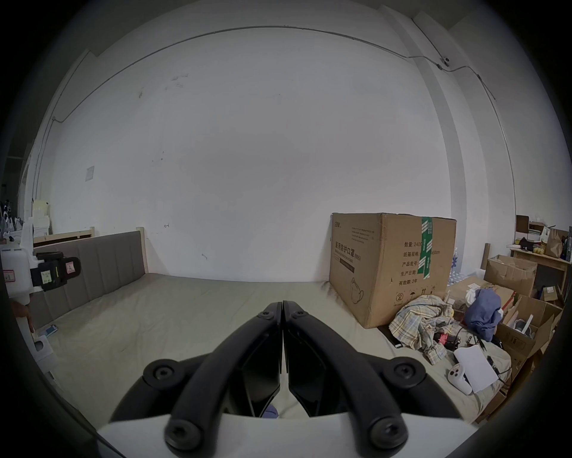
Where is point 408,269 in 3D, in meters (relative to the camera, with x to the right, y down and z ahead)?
(0.518, 0.170, 0.585)

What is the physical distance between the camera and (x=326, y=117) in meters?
1.106

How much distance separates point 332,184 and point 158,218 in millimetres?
1372

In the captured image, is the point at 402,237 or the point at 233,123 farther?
the point at 233,123

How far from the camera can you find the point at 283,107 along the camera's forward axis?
1.090m

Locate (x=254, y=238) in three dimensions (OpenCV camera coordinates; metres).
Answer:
(-0.221, 0.065, 1.162)

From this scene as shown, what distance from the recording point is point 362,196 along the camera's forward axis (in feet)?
3.822

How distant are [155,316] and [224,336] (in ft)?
1.244

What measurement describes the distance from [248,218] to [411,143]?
62.25 inches

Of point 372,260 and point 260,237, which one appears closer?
point 372,260

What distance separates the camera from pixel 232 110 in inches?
42.16

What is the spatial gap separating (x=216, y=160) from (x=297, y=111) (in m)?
0.719

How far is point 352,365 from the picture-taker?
4.5cm

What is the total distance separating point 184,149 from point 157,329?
122.1 cm

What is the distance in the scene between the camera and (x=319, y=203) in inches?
45.82

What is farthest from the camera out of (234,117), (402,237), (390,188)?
(390,188)

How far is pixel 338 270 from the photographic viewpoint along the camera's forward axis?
1.019 metres

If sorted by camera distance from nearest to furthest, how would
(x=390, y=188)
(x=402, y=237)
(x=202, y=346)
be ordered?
1. (x=202, y=346)
2. (x=402, y=237)
3. (x=390, y=188)

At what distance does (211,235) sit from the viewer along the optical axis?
1.143 metres

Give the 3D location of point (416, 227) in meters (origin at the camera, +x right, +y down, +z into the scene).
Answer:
(0.546, -0.008, 0.573)

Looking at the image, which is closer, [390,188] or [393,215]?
[393,215]

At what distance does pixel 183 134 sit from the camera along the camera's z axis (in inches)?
41.87

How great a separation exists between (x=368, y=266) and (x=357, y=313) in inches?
9.69
